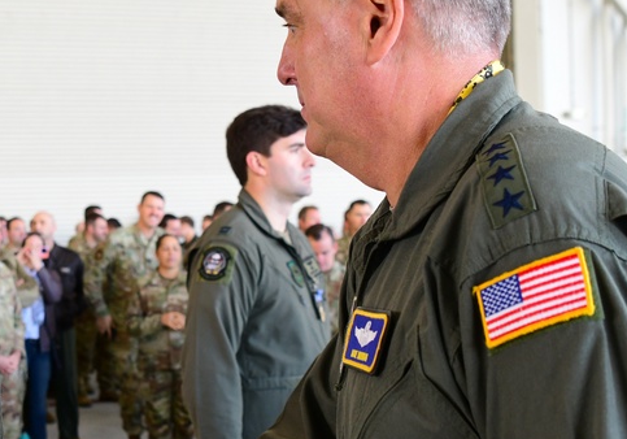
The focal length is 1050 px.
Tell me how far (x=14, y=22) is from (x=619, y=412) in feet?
36.0

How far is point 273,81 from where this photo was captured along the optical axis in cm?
1255

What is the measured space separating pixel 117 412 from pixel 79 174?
2.93 meters

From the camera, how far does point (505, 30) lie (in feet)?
4.92

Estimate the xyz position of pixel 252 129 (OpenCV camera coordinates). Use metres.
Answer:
(-0.21, -0.30, 3.58)

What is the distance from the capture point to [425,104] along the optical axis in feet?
4.69

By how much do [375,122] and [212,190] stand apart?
10.9m

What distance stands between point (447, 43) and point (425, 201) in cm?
22

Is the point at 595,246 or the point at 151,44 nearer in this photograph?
the point at 595,246

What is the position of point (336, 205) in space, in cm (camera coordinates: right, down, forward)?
(27, -16, 1278)

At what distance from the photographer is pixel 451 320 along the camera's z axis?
1.22 metres

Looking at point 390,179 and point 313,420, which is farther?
point 313,420

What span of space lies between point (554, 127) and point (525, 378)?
368 mm

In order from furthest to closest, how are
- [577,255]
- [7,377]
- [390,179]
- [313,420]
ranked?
[7,377] > [313,420] > [390,179] > [577,255]

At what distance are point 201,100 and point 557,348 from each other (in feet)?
37.2

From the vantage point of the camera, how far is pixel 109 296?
907 centimetres

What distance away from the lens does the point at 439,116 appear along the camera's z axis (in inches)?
56.3

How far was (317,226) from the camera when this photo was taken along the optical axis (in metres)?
8.47

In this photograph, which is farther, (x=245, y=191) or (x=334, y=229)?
(x=334, y=229)

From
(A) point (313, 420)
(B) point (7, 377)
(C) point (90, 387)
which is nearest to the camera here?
(A) point (313, 420)

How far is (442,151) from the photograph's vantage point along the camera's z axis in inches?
54.1

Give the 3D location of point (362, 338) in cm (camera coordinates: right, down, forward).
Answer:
(6, 15, 138)

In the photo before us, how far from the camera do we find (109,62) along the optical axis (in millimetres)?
11703
